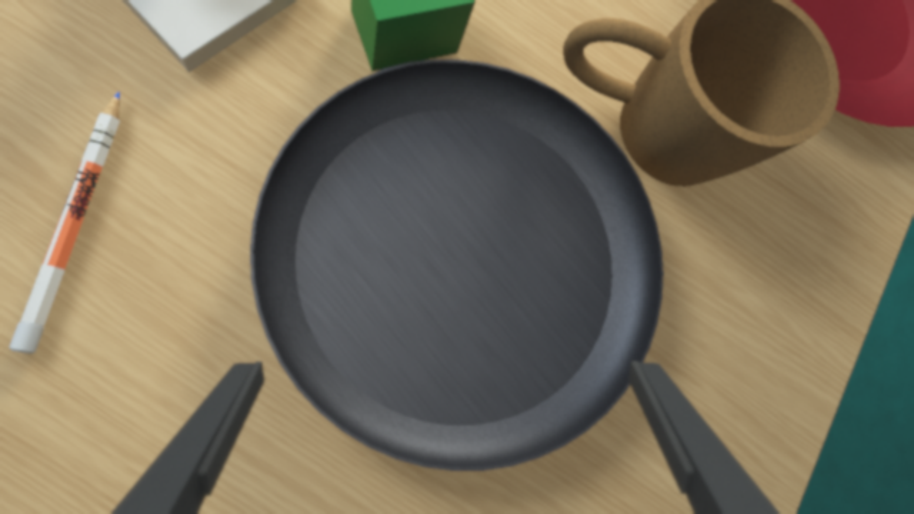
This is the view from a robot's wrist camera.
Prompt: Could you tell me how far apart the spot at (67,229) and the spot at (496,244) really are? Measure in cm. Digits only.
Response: 18.2

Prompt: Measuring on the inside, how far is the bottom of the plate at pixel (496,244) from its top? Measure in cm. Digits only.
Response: 1.8

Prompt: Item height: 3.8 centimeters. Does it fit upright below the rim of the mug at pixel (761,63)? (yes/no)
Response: Yes.

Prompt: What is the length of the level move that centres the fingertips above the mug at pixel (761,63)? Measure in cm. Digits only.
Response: 19.4

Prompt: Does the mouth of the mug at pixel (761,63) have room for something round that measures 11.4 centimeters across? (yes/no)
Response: No.

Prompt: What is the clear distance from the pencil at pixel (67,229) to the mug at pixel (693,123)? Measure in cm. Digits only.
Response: 20.2

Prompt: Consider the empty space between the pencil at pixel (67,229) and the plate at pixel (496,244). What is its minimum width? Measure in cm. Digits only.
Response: 7.2

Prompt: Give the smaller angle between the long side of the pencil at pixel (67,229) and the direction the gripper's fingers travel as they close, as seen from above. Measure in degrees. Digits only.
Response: 79

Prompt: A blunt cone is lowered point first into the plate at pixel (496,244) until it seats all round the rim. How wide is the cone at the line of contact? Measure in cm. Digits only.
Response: 18.0

